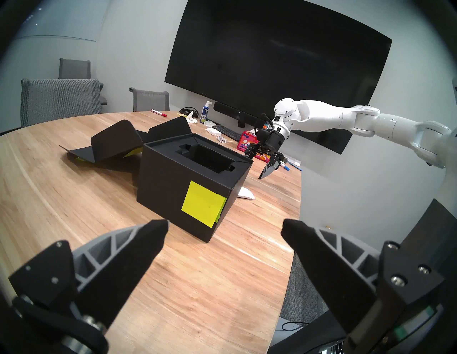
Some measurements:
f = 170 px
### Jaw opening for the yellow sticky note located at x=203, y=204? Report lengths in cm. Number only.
8

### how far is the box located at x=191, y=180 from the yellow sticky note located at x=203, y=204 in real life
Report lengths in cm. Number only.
6

